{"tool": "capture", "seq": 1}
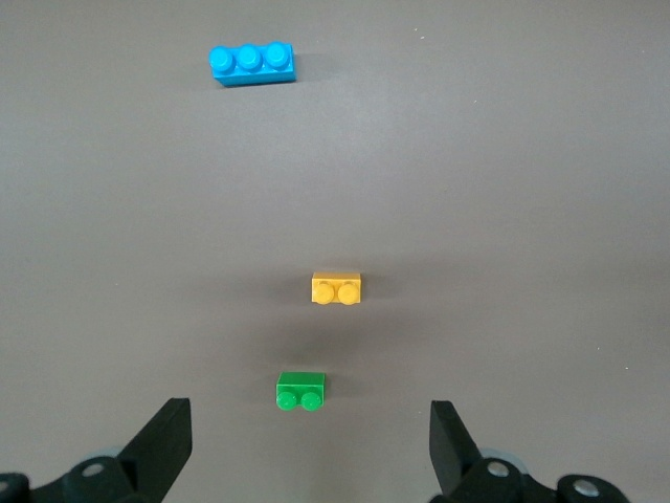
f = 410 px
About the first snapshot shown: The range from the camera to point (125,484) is 9.8 cm.
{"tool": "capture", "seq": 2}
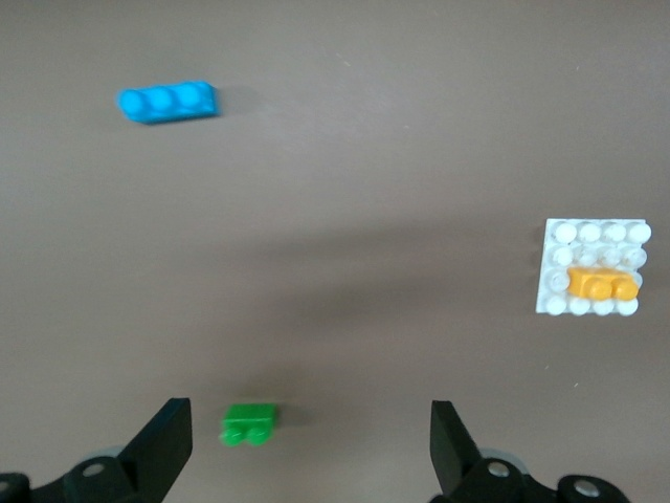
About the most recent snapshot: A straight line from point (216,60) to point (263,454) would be 53.2 cm long.
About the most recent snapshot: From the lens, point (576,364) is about 56.5 cm away.
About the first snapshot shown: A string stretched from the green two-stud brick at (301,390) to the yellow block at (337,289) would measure 14.5 cm.
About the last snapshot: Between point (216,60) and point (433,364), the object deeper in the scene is point (433,364).
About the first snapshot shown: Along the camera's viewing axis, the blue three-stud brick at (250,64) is 45.6 cm out.
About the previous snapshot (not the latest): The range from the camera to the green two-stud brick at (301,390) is 53.4 cm.
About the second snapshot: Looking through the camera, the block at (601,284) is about 48.4 cm away.
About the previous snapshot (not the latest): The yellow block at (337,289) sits 50.9 cm from the camera.
